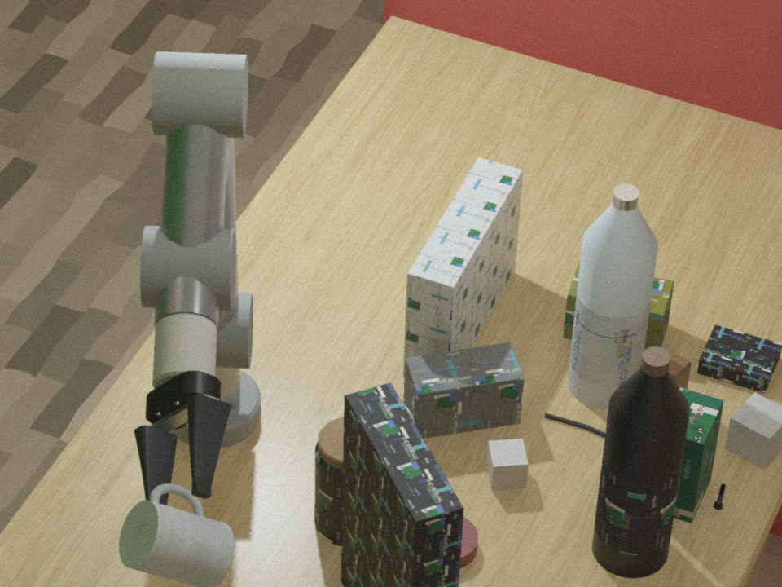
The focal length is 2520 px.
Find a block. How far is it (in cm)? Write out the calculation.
Location: (507, 464)
Edge pixels: (505, 439), (509, 488)
Apparent size = √((509 - 505)² + (488 - 439)²) = 49 px
Actual size ≈ 5.7 cm
Depth = focal length × actual size / apparent size = 2520 × 5.7 / 49 = 293.1 cm
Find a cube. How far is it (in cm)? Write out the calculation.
Location: (756, 431)
Edge pixels: (742, 458), (773, 402)
Apparent size = √((773 - 742)² + (458 - 402)²) = 64 px
Actual size ≈ 7.7 cm
Depth = focal length × actual size / apparent size = 2520 × 7.7 / 64 = 303.2 cm
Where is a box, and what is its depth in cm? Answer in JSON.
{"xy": [394, 500], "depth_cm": 256.6}
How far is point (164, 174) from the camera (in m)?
2.675
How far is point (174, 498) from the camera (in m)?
2.936
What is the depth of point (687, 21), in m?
3.407
